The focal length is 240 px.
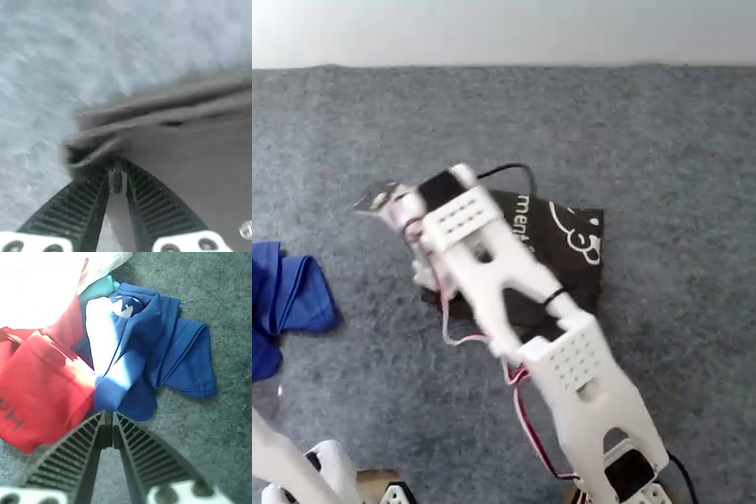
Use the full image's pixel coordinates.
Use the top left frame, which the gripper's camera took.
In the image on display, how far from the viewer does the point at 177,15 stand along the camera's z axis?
0.110 meters

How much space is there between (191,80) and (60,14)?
0.239 ft

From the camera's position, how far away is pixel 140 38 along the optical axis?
11.7cm

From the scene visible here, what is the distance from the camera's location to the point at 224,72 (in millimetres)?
121

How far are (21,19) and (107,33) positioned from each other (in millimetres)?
42

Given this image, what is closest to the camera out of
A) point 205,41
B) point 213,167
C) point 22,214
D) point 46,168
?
point 205,41

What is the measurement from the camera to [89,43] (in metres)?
0.120

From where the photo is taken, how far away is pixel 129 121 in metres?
0.132

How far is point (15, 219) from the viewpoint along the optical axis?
18.9 cm

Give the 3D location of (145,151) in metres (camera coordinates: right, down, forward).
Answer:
(0.012, 0.015, 0.139)

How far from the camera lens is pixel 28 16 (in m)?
0.117

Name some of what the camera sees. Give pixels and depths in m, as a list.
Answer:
- dark shirt [217,157]: 0.136 m

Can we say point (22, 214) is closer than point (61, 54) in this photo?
No

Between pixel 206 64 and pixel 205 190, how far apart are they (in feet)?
0.258

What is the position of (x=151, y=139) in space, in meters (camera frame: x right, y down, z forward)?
(0.014, 0.008, 0.135)

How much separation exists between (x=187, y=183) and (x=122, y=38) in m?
0.094

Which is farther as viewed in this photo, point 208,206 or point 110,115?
point 208,206

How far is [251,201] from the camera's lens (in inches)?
5.91
